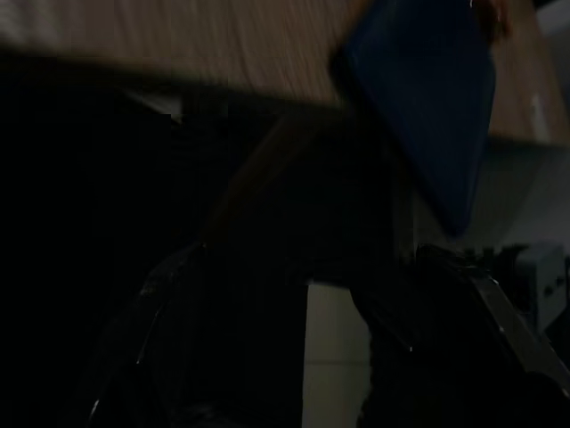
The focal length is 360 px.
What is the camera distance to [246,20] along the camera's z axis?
0.117 m

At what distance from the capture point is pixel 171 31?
3.95 inches

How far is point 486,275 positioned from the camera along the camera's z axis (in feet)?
0.272

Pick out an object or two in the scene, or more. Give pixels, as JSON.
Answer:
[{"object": "pouch", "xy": [428, 98]}]

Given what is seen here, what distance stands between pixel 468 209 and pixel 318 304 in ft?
3.362

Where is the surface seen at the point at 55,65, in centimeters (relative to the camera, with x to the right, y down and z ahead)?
(-5.8, -3.7, 8.8)

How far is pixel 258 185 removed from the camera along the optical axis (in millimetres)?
527

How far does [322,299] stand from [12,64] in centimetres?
110.8

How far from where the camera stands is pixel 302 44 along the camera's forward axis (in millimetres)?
125

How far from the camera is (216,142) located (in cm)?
98.1

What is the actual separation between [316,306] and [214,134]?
0.600 meters

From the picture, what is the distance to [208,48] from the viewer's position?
10.7cm

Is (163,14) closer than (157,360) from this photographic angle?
No

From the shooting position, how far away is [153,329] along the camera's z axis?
0.071 m

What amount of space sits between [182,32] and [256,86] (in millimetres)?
26

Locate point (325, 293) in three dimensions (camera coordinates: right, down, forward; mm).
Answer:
(124, 262, 1151)

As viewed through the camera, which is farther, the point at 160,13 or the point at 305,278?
the point at 305,278

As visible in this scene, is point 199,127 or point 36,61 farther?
point 199,127
